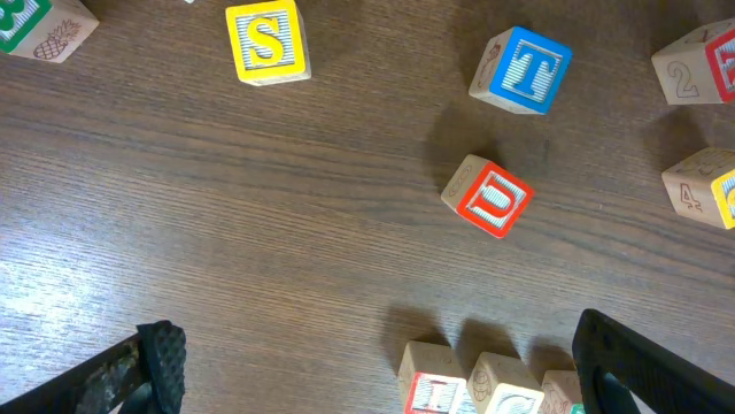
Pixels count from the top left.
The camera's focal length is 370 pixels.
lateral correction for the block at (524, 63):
right
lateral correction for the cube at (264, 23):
left
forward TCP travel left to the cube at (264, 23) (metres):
0.11
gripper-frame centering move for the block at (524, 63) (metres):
0.07 to the right, 0.06 up
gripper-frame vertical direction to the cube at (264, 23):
up
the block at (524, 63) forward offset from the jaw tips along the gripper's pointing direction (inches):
4
